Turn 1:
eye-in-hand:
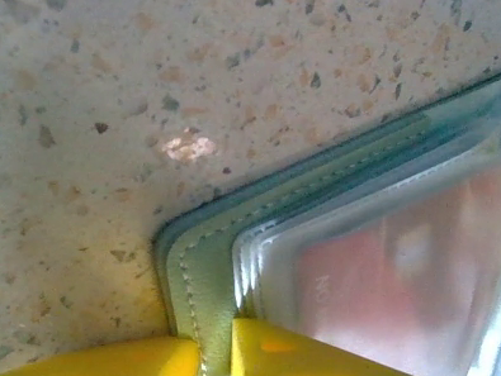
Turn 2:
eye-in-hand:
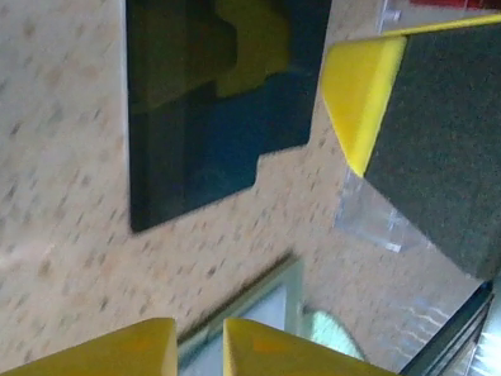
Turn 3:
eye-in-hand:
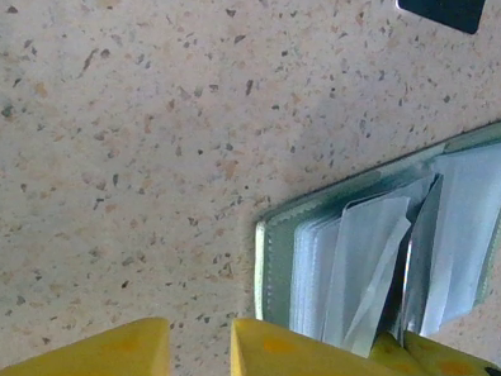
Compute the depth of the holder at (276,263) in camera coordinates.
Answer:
about 16.4 cm
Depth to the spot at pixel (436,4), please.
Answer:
about 18.0 cm
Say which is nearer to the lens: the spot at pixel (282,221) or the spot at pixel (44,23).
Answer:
the spot at pixel (44,23)
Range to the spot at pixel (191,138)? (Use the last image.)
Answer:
about 13.3 cm
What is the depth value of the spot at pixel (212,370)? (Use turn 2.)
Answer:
about 18.1 cm
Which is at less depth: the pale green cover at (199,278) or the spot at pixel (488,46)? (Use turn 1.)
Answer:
the pale green cover at (199,278)
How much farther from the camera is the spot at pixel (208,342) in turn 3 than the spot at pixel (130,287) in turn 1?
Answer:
9.0 cm
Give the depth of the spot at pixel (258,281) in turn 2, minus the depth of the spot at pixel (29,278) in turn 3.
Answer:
8.7 cm
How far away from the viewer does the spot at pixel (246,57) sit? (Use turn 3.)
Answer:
about 13.5 cm
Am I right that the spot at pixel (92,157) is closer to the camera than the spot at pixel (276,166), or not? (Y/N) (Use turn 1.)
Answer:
Y
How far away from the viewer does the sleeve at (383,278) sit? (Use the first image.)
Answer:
about 9.9 cm
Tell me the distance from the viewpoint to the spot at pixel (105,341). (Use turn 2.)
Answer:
about 7.7 cm
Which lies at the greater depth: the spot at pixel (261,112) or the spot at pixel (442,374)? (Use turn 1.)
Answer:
the spot at pixel (442,374)
